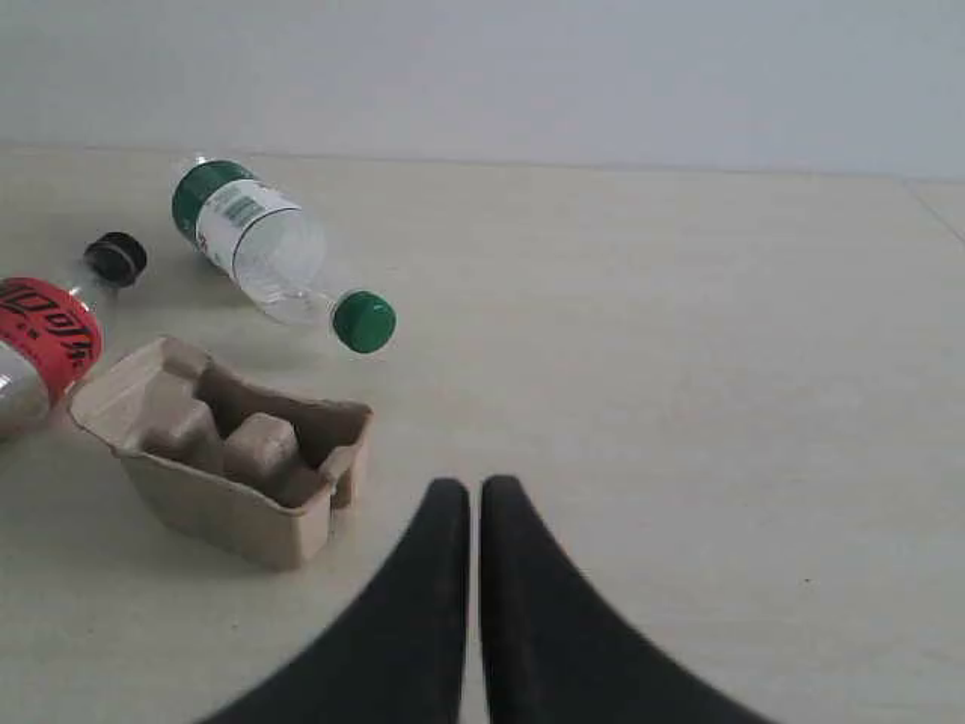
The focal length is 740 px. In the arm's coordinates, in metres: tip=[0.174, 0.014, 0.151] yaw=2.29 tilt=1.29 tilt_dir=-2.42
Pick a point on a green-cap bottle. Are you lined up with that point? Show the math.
Green-cap bottle: at (272, 249)
Spot straight below the gripper: below the picture
Gap right in the picture ≈ -0.122 m
Gap up in the picture ≈ 0.316 m
Picture right, in the arm's axes = (cos(yaw), sin(yaw)) = (cos(2.29), sin(2.29)) = (-0.659, 0.752)
Picture up, in the arm's axes = (-sin(yaw), cos(yaw)) = (-0.752, -0.659)
Move = gap right × picture right + gap up × picture up = -0.122 × (-0.659, 0.752) + 0.316 × (-0.752, -0.659) = (-0.157, -0.300) m
New position = tip + move = (0.174, 0.014) + (-0.157, -0.300) = (0.017, -0.286) m
Distance to move = √((-0.157)² + (-0.300)²) = 0.339 m
Lined up (within 0.02 m)? 0.339 ≥ 0.02, so no
